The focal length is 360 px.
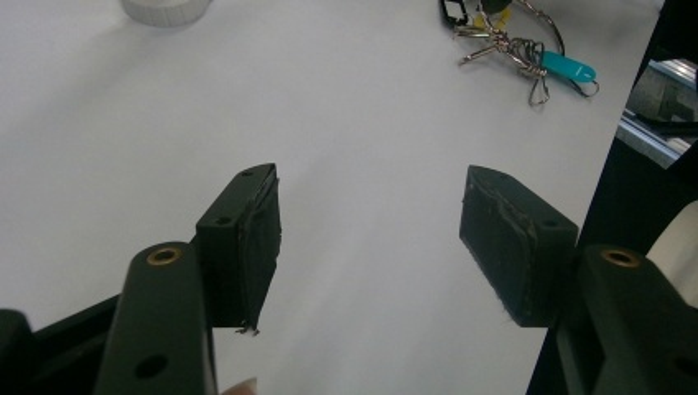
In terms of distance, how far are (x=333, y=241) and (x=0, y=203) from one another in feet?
0.558

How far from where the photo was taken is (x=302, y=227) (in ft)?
0.661

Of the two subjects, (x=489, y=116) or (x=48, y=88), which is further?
(x=489, y=116)

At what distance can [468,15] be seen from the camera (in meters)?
0.301

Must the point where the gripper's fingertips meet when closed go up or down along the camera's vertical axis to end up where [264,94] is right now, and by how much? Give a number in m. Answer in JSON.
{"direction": "up", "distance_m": 0.063}

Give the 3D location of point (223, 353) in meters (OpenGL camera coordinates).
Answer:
(-0.060, -0.074, -0.169)

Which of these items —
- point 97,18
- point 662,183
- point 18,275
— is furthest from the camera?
point 662,183

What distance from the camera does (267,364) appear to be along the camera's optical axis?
0.171 m

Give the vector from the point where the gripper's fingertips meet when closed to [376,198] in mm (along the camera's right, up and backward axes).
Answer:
(12, -5, -109)

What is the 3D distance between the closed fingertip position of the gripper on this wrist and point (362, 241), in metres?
0.101

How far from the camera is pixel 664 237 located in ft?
1.054

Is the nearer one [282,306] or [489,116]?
[282,306]

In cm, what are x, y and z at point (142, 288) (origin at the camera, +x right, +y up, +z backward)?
(-3.8, -1.7, -6.5)

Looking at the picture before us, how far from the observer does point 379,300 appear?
19.2cm

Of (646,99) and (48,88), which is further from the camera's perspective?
(646,99)

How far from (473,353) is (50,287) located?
0.698 ft

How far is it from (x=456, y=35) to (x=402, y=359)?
249mm

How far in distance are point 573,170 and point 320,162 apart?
18.1cm

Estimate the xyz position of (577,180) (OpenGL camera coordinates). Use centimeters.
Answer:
(16.1, 1.2, -25.0)

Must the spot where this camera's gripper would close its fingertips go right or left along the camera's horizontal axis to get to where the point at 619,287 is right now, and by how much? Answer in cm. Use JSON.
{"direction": "right", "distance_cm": 4.5}

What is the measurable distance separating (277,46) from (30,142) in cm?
15.7

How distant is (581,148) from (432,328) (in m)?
0.181

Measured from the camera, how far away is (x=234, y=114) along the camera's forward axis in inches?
8.82

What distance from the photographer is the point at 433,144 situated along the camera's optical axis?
0.241 m

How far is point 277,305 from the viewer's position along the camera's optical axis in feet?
0.599

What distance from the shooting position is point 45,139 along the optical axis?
0.197m

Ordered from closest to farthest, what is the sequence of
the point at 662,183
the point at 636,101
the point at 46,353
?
the point at 46,353, the point at 662,183, the point at 636,101
